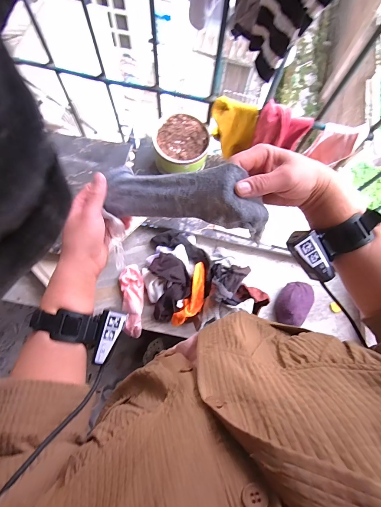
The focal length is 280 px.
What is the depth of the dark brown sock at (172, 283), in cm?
63.9
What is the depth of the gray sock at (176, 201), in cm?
34.7
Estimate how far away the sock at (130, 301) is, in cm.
65.5
